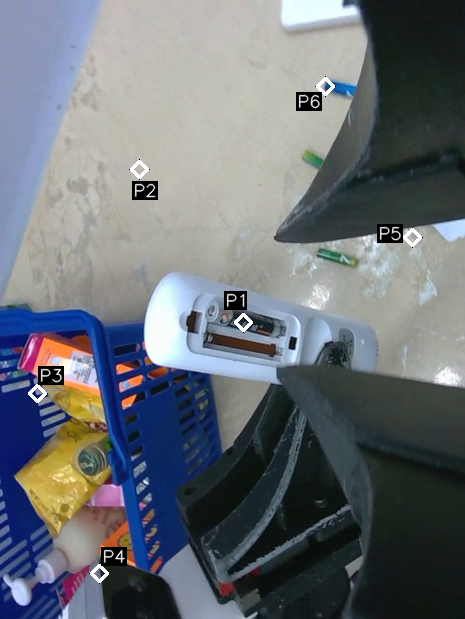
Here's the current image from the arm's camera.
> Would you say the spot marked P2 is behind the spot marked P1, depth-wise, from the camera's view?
Yes
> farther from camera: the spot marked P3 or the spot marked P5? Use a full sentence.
Comparing the spot marked P5 and the spot marked P3, the more distant object is the spot marked P3.
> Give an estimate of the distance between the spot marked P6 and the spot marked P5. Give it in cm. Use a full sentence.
distance from the spot marked P6 to the spot marked P5 is roughly 18.1 centimetres
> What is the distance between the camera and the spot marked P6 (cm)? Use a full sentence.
The depth of the spot marked P6 is 39.4 centimetres.
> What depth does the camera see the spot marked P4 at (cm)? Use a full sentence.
From where the picture was taken, the spot marked P4 is about 16.5 centimetres away.
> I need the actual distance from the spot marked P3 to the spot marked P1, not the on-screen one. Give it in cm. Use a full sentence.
The Euclidean distance from the spot marked P3 to the spot marked P1 measures 46.8 centimetres.
